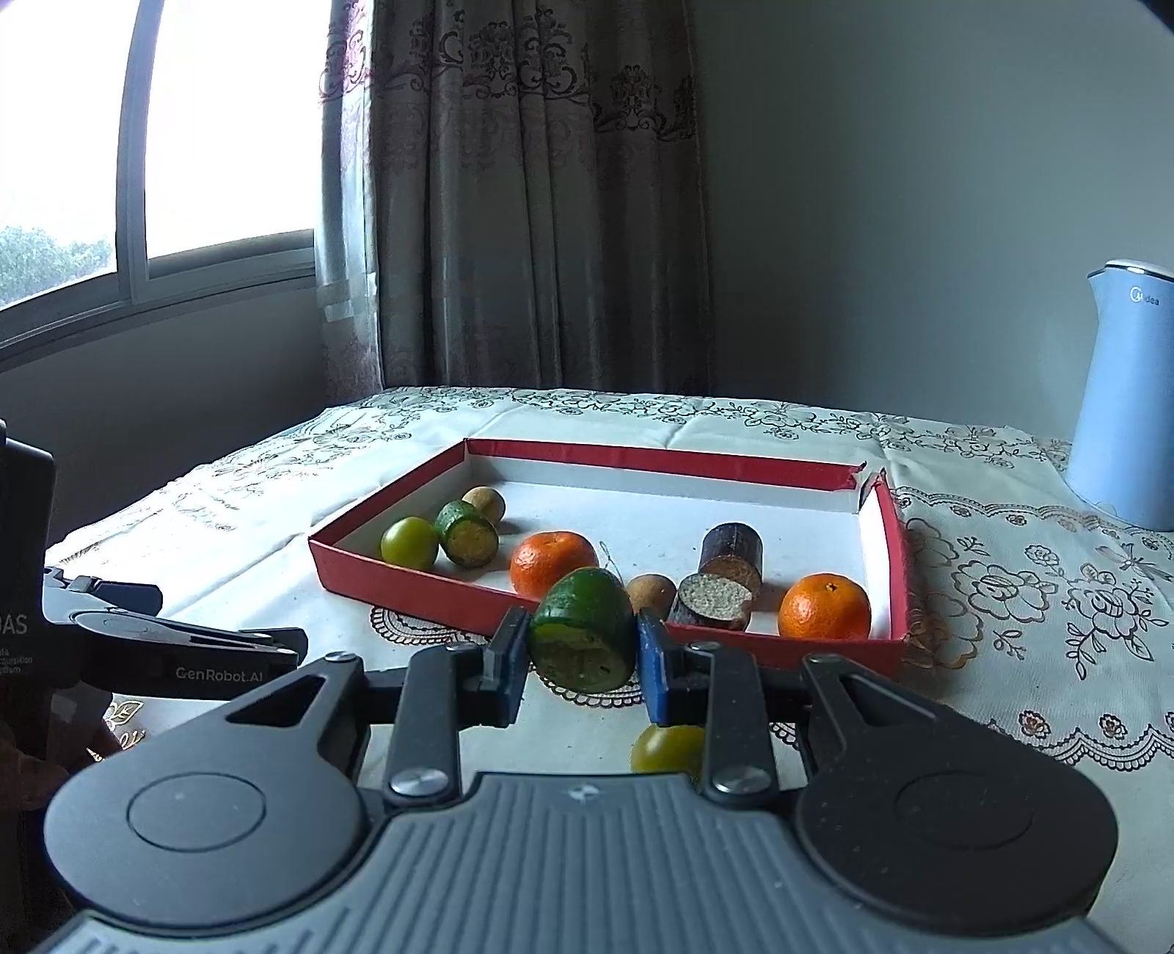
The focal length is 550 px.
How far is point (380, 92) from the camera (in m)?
0.678
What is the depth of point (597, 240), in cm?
101.3
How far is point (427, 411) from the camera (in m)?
0.656
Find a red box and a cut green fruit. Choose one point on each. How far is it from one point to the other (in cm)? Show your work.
Red box: at (650, 498), depth ≈ 39.5 cm
Cut green fruit: at (467, 534), depth ≈ 31.2 cm
Difference in the image plane ≈ 11.7 cm
Depth difference = 39.5 - 31.2 = 8.3 cm
Straight-line distance = √(difference in the image plane² + depth difference²) = √(11.7² + 8.3²) = 14.3 cm
